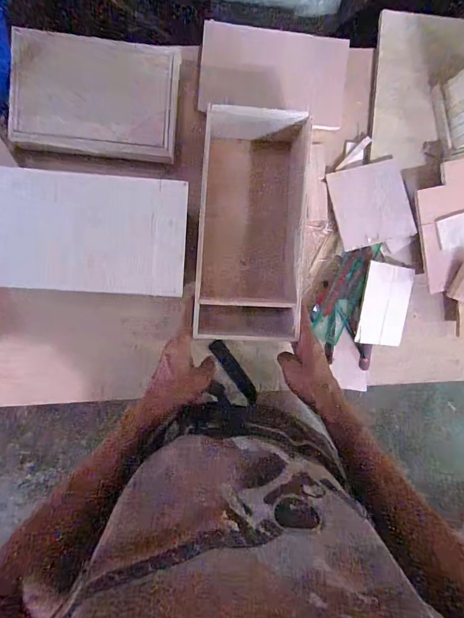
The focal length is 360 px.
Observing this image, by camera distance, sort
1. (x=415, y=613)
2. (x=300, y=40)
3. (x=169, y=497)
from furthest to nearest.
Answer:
(x=300, y=40), (x=169, y=497), (x=415, y=613)

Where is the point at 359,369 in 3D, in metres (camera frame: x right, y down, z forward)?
(0.202, 0.097, 0.577)

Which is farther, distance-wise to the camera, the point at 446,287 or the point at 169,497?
the point at 446,287

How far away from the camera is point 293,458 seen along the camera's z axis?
0.358m

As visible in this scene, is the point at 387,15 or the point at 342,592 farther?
the point at 387,15

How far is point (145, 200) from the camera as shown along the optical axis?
419mm

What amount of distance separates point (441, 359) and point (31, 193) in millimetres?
643

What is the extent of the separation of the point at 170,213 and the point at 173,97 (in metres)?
0.203

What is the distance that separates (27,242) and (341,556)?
42.8 centimetres

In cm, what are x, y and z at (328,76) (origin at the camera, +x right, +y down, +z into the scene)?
(14.4, -34.8, 54.2)

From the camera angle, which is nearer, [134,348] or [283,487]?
[283,487]

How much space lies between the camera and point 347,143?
1.859ft

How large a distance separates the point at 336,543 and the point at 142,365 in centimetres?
39.2

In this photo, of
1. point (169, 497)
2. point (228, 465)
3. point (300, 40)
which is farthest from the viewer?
point (300, 40)

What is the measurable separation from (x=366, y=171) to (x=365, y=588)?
0.525 metres

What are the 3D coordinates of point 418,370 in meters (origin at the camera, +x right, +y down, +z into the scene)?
(0.312, 0.104, 0.606)

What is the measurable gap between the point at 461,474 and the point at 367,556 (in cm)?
158.2

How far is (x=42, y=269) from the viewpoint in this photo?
0.421m

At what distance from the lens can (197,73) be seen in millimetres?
546

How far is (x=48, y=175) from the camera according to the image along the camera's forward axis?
0.409 metres

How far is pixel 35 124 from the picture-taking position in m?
0.482

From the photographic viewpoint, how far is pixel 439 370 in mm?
606

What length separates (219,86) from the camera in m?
0.544
